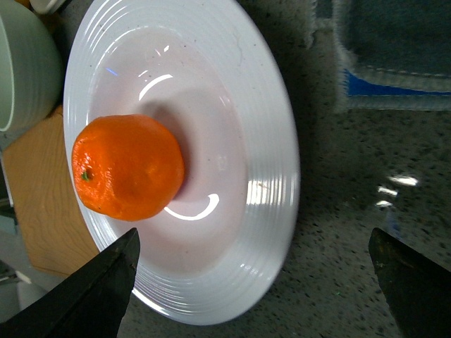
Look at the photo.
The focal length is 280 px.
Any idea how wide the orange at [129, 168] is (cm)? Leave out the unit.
7.0
